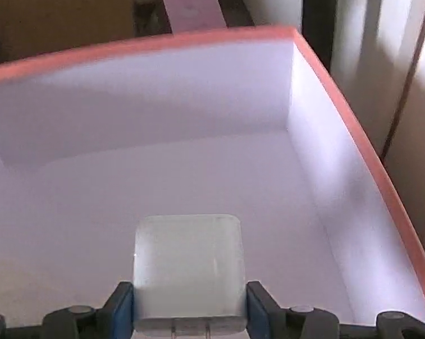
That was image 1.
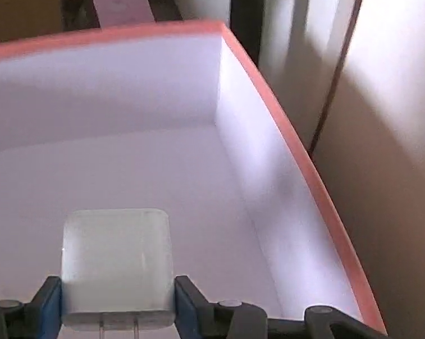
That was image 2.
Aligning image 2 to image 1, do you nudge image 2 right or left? right
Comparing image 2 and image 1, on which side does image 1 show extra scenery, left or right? left
